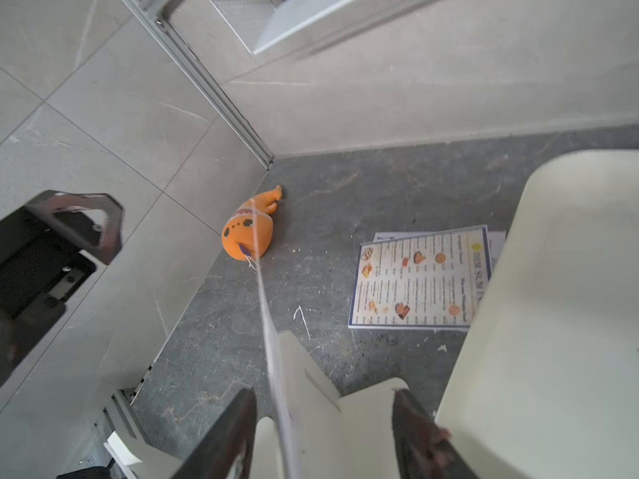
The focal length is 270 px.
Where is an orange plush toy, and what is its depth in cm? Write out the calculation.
Pixel: (237, 233)
Endpoints: (233, 216), (272, 226)
Size in the image = √((272 - 233)² + (226 - 216)²) = 40 px
Real size ≈ 8.8 cm
Depth = focal length × real size / size in the image = 270 × 8.8 / 40 = 59.4 cm
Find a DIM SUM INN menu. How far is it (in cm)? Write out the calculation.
Pixel: (422, 277)
Endpoints: (419, 328), (420, 235)
Size in the image = √((420 - 419)² + (328 - 235)²) = 93 px
Real size ≈ 14.0 cm
Depth = focal length × real size / size in the image = 270 × 14.0 / 93 = 40.6 cm
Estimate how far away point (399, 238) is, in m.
0.468
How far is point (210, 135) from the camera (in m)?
0.775
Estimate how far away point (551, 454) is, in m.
0.259
